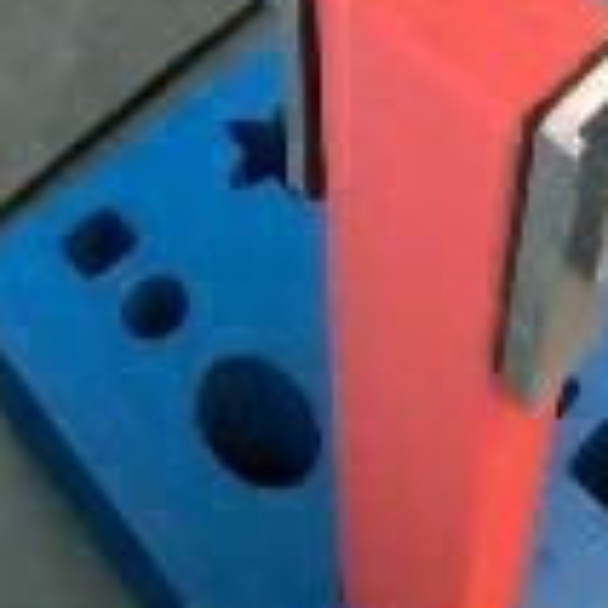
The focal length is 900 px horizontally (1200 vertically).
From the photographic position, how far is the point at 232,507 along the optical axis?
0.26 metres

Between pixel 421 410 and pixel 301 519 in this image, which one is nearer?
pixel 421 410

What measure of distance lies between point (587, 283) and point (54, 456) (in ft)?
0.74

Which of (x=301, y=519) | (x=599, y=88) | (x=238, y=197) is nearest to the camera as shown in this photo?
(x=599, y=88)

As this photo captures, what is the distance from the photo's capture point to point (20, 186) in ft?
1.33

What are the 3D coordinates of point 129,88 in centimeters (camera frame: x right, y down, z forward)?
(-8.0, -7.4, 43.5)

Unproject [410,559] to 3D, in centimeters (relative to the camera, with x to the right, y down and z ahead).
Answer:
(2.3, 4.2, 19.2)

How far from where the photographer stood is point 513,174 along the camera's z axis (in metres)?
0.12

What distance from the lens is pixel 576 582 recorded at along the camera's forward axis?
0.796 feet

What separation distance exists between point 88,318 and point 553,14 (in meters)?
0.21

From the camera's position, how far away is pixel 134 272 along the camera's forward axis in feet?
1.04

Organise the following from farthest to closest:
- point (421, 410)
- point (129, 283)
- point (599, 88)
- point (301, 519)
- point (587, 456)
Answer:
point (129, 283), point (587, 456), point (301, 519), point (421, 410), point (599, 88)

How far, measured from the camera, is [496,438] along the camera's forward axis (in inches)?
6.08

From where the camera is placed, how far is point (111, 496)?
0.27m

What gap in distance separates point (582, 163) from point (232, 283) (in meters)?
0.21

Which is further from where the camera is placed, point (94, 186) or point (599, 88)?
point (94, 186)

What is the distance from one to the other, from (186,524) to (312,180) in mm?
125

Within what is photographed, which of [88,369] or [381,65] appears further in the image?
[88,369]

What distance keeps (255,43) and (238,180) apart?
0.14 meters

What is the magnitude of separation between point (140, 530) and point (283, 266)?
0.293ft

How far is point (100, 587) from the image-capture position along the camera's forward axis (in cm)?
30.5

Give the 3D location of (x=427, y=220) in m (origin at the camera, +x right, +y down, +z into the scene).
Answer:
(0.019, -0.009, 0.138)

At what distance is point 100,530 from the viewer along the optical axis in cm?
30.0
